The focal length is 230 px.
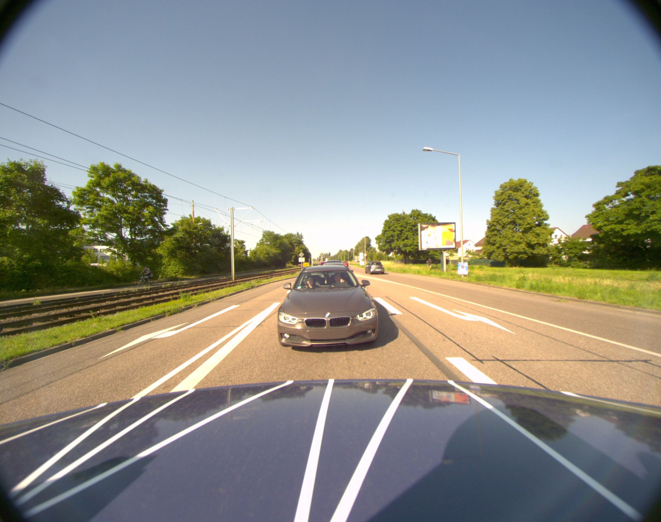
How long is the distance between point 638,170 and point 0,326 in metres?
50.3

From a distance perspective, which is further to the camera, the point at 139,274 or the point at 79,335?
the point at 139,274

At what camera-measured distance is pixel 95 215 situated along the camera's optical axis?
22729 millimetres

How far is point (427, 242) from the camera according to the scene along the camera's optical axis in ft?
78.8

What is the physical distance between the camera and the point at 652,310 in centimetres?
672

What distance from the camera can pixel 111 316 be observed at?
28.3 ft

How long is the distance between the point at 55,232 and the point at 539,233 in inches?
2206

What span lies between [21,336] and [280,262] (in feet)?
224

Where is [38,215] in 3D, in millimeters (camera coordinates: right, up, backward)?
(-20137, 3297, -15943)

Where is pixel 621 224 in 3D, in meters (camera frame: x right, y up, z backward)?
(29.94, 4.01, -24.03)

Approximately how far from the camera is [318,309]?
13.0ft

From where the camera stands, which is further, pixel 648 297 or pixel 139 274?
pixel 139 274

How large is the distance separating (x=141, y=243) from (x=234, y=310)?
23.1m

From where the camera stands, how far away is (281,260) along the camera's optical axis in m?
74.4

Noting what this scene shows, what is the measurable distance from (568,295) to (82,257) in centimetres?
9541

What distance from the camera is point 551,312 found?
7.40 m

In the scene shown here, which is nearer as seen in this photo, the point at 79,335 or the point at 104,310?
the point at 79,335

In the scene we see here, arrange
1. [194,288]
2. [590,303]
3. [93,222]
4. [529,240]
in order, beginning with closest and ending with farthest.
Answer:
1. [590,303]
2. [194,288]
3. [93,222]
4. [529,240]

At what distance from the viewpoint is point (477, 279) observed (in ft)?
48.1

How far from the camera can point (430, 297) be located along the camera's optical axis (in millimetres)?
10285

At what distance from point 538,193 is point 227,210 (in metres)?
46.4

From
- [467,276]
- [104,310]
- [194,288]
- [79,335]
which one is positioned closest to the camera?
[79,335]

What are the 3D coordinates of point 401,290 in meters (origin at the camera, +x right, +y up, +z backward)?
(3.79, -1.47, -12.67)
